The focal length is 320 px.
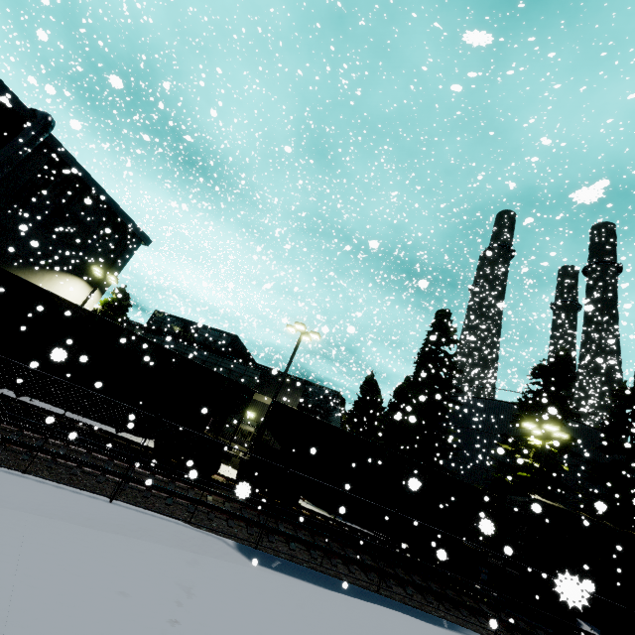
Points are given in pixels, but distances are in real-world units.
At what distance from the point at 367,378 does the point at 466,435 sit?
39.3 feet

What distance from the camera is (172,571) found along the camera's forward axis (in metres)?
5.50

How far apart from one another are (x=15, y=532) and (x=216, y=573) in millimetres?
3377

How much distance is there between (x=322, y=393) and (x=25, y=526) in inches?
1031

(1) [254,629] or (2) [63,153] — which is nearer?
(1) [254,629]

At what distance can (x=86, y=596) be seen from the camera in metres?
4.05

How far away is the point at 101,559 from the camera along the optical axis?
16.4 feet

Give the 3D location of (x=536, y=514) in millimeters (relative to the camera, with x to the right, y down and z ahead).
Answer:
(10659, 9595, 15469)

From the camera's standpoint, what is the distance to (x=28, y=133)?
2103 cm

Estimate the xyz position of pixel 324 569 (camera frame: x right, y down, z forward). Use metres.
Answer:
(0.22, 7.52, 9.49)

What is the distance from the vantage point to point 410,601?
9.84 meters

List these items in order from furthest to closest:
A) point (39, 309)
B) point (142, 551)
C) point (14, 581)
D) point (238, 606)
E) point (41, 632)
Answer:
point (39, 309) → point (142, 551) → point (238, 606) → point (14, 581) → point (41, 632)

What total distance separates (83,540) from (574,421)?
33.6 m

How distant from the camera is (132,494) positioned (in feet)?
28.5

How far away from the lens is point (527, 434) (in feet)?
72.6

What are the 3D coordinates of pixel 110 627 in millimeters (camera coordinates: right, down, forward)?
(-2417, 3622, 3709)

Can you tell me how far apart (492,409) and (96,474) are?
30.2 metres

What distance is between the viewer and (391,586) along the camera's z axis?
398 inches

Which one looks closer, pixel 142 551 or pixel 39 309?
pixel 142 551

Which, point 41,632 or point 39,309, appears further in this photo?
point 39,309

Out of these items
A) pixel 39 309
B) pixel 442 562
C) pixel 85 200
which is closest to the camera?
pixel 85 200

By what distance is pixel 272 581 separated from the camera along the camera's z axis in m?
6.76

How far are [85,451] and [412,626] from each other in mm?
10582
